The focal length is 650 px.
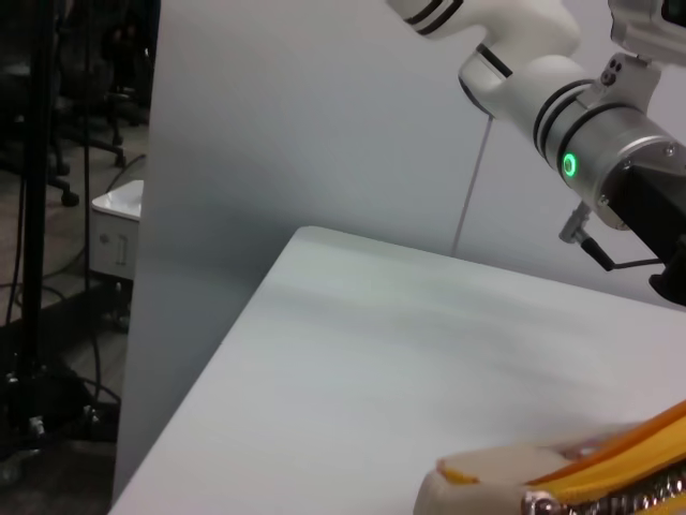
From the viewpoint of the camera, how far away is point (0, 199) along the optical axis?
8.846 ft

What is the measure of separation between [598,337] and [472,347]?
178 mm

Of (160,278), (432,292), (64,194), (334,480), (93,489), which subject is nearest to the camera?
(334,480)

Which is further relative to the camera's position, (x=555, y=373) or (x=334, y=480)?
(x=555, y=373)

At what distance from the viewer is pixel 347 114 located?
2.721ft

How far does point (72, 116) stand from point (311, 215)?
2.90 metres

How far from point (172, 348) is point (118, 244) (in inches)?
65.71

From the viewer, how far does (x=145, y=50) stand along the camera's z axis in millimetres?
3817

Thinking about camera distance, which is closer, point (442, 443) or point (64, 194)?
point (442, 443)

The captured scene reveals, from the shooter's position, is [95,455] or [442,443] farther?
[95,455]

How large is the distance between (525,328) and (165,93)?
1.753 feet

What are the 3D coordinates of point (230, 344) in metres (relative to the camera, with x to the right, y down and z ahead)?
(-0.106, 0.077, 0.580)

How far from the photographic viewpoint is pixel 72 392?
1.36 metres

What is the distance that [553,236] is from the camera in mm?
863

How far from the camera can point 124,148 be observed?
12.461ft

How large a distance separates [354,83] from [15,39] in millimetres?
1907

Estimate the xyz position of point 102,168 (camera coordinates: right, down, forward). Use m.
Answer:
(-1.338, -0.486, 3.531)

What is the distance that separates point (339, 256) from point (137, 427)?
48.9cm

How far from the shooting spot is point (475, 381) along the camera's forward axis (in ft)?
1.98

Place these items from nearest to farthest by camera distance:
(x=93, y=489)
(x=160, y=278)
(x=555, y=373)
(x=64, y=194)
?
(x=555, y=373) → (x=160, y=278) → (x=93, y=489) → (x=64, y=194)

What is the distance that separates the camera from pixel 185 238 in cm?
91.6

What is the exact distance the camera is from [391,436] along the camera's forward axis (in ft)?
1.67

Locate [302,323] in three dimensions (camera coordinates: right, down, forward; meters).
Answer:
(-0.047, 0.063, 0.636)
